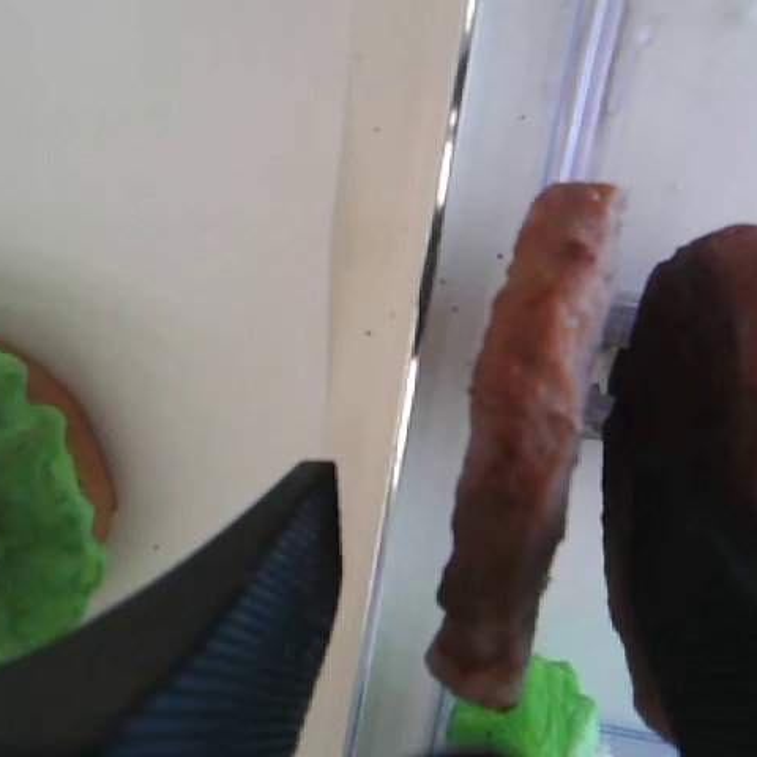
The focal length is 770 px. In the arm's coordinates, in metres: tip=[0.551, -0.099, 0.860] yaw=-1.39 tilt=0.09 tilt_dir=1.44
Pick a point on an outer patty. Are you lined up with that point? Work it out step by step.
Outer patty: pixel (549, 314)
Spot straight below the gripper: (485, 512)
Offset right in the picture ≈ 0.010 m
Offset up in the picture ≈ 0.036 m
Picture right, in the arm's axes = (cos(yaw), sin(yaw)) = (cos(-1.39), sin(-1.39)) = (0.180, -0.984)
Picture up, in the arm's axes = (-sin(yaw), cos(yaw)) = (0.984, 0.180)
Move = offset right * picture right + offset up * picture up = 0.010 * (0.180, -0.984) + 0.036 * (0.984, 0.180) = (0.037, -0.003) m
Goal = tip + move = (0.551, -0.099) + (0.037, -0.003) = (0.588, -0.102) m
Distance to move = sqrt(0.037^2 + (-0.003)^2) = 0.037 m
Lined up (within 0.02 m)? 0.037 >= 0.02, so no
